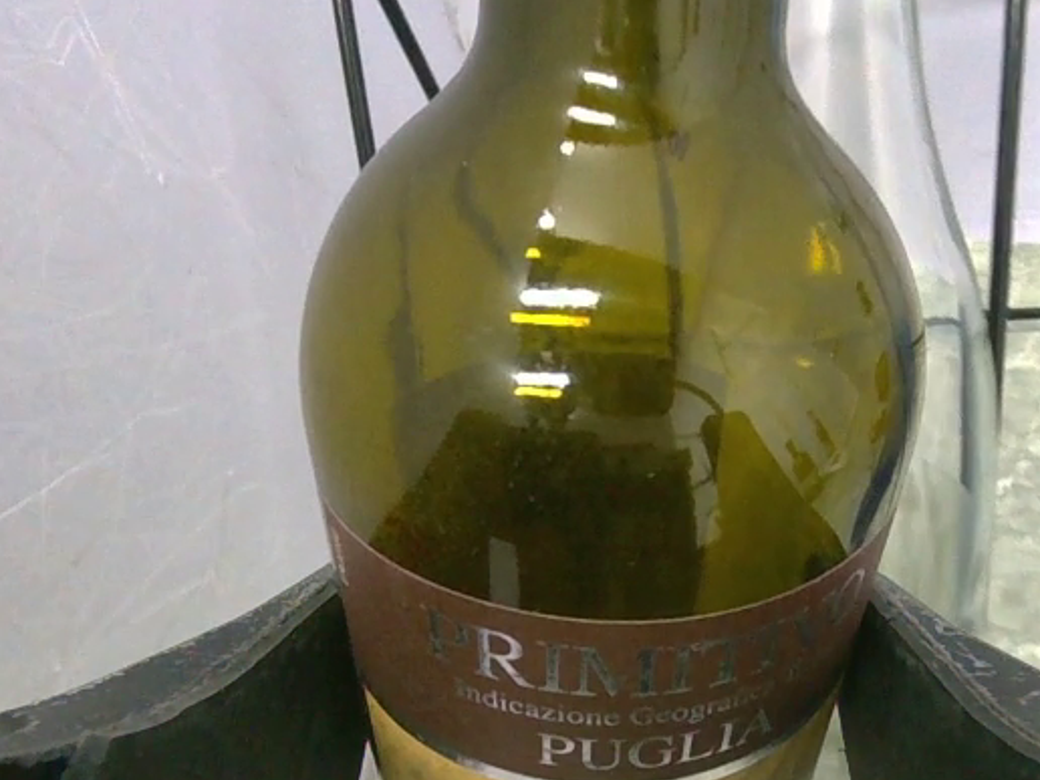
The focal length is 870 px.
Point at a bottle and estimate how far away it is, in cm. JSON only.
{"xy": [613, 351], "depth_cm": 7.6}
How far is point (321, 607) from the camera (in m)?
0.11
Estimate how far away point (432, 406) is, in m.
0.08
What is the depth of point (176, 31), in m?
0.22
